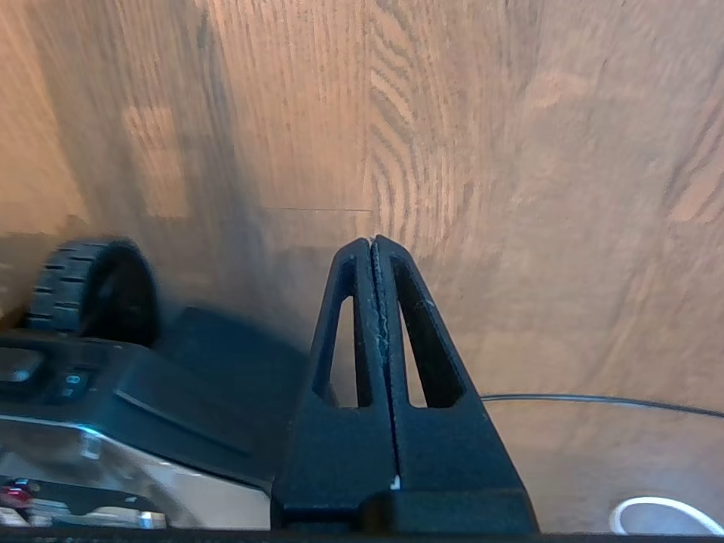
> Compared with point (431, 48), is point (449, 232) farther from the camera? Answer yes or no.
Yes
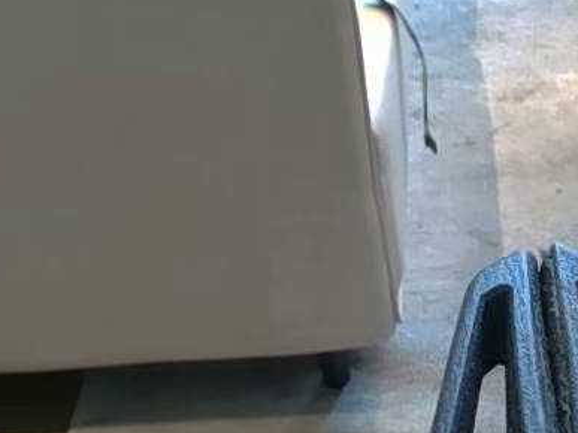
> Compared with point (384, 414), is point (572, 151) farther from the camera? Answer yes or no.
Yes
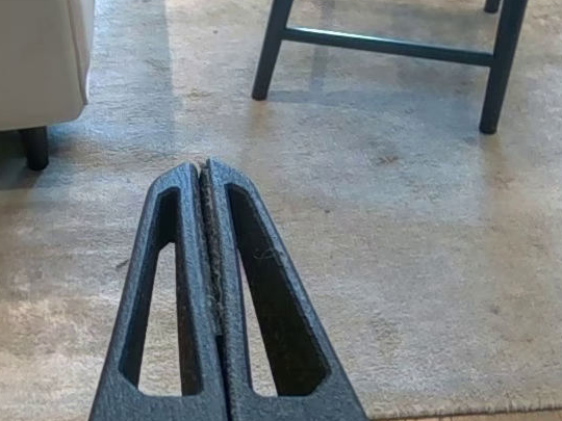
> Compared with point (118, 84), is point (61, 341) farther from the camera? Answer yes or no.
No
